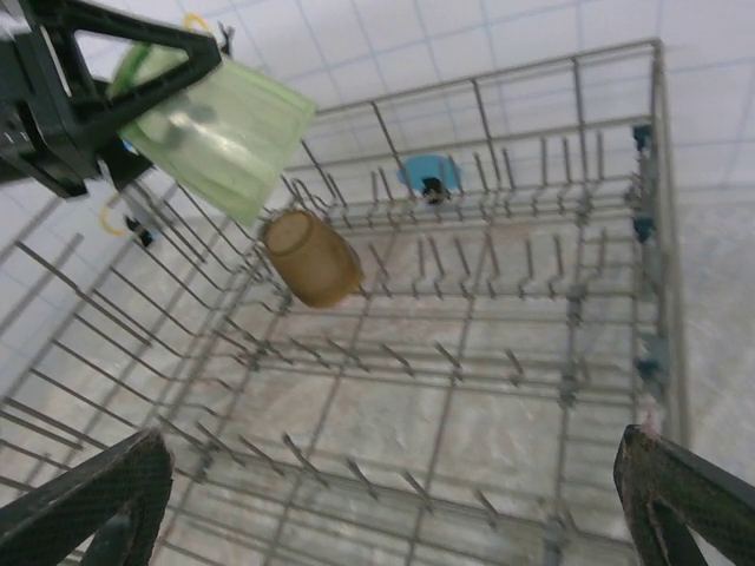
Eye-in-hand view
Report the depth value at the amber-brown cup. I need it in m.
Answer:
0.403
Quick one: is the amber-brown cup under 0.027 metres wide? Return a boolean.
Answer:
False
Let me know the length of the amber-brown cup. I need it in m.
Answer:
0.093
